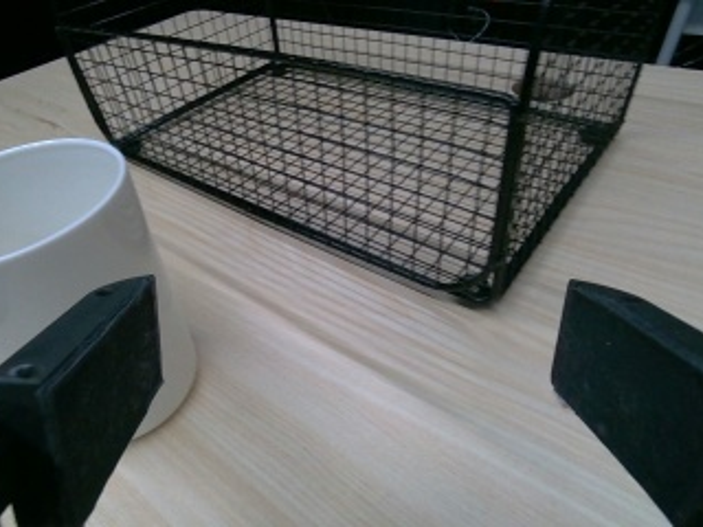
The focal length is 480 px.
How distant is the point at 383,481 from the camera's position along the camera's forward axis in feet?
0.57

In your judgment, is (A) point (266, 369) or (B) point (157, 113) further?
(B) point (157, 113)

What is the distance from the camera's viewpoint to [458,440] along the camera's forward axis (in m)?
0.18

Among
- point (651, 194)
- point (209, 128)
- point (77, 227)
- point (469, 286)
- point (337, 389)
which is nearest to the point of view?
point (77, 227)

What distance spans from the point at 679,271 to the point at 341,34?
0.43m

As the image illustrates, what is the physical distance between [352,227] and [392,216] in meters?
0.02

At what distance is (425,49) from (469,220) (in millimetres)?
295

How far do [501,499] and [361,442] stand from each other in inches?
2.05

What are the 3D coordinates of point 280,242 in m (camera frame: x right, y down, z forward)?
(-0.042, -0.012, 0.278)

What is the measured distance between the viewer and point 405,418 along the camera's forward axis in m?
0.19

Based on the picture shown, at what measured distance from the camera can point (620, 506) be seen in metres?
0.17

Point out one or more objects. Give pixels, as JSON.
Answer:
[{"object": "basket", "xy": [548, 165]}, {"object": "cup", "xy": [18, 240]}]

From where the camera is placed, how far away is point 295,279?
0.25 metres

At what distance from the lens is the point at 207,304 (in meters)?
0.24

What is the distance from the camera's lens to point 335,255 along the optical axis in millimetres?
267

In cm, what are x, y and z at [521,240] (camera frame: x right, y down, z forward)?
(8.6, -1.2, 25.3)

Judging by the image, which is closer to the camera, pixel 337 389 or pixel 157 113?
pixel 337 389

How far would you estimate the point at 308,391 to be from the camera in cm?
20.2
